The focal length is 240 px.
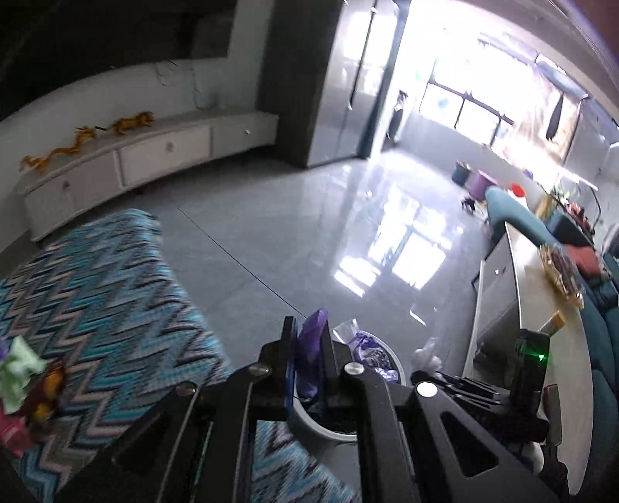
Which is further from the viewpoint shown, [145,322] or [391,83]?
[391,83]

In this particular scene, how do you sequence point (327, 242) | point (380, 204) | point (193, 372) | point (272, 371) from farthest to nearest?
point (380, 204) → point (327, 242) → point (193, 372) → point (272, 371)

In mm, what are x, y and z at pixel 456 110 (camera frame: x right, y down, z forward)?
(2167, -2178, 2412)

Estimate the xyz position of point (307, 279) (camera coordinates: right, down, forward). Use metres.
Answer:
(0.003, 0.075, 0.940)

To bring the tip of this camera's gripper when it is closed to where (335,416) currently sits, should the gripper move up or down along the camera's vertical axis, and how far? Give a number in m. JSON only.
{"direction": "down", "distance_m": 0.019}

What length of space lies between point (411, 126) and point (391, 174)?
1576 mm

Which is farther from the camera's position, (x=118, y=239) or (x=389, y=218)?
(x=389, y=218)

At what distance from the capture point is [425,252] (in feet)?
4.137

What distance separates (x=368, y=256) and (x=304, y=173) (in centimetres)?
89.4

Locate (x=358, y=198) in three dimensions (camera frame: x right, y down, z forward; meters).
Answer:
(0.349, -0.422, 1.551)

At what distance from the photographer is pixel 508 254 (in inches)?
29.01

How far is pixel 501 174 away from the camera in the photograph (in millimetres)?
2330

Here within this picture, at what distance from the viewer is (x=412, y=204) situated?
1.705 metres

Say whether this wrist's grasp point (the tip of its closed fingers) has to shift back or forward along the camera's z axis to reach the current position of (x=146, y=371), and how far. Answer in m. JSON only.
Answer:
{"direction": "forward", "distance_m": 0.045}

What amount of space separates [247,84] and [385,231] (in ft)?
4.950

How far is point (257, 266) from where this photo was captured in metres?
0.934

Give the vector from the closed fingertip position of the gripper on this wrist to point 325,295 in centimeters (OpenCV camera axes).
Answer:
(7.4, 9.9, 76.6)

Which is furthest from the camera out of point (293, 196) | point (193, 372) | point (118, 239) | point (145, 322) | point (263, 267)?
point (293, 196)

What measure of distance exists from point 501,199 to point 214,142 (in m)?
2.156

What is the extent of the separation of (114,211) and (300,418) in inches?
53.28

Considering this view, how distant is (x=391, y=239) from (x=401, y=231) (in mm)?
151

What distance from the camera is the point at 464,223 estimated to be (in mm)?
1733

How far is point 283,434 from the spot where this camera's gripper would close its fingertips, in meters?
0.130

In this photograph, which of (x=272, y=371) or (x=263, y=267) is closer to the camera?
(x=272, y=371)

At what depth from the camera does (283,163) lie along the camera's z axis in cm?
175.3

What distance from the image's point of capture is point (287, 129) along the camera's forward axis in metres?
1.594

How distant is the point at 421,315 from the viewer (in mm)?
911
